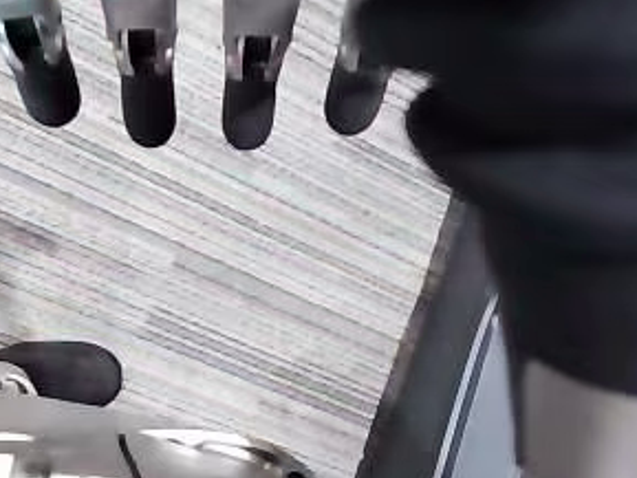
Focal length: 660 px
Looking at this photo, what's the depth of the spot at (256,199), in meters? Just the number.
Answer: 0.662
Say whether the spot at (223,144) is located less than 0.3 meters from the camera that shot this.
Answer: no
